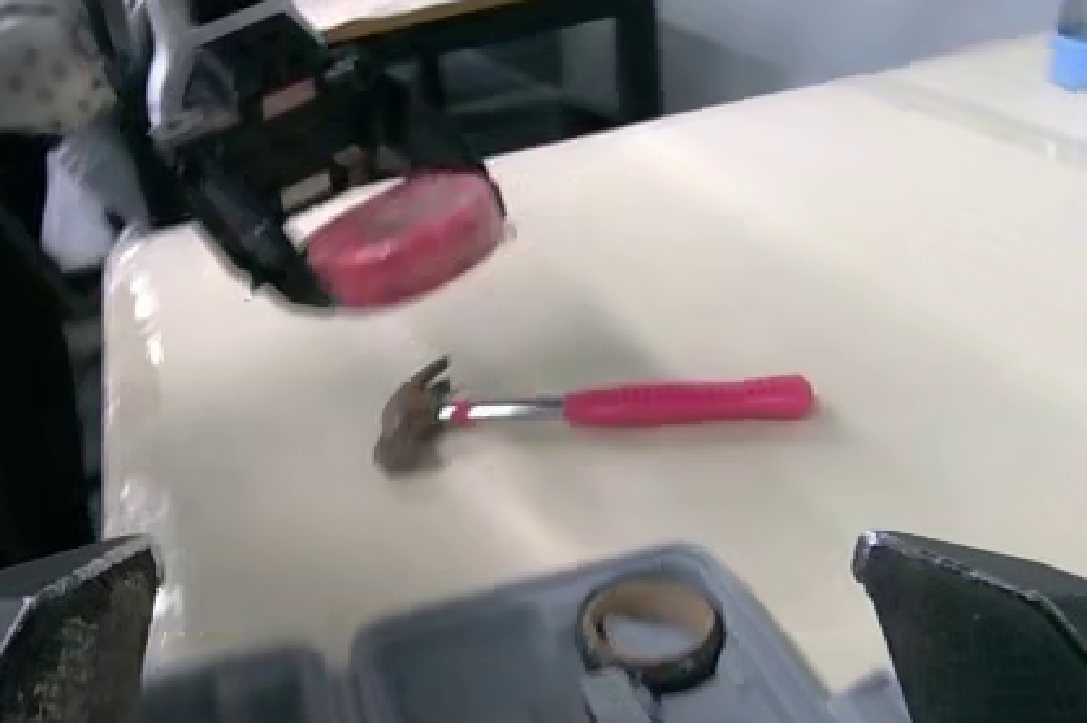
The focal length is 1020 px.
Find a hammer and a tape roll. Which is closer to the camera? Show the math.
Hammer: at (425, 409), depth ≈ 44.3 cm
Tape roll: at (638, 599), depth ≈ 31.6 cm
Compare the depths: 31.6 < 44.3
Closer to the camera: tape roll
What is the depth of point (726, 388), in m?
0.404
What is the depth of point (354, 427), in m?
0.463
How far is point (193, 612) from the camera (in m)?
0.374
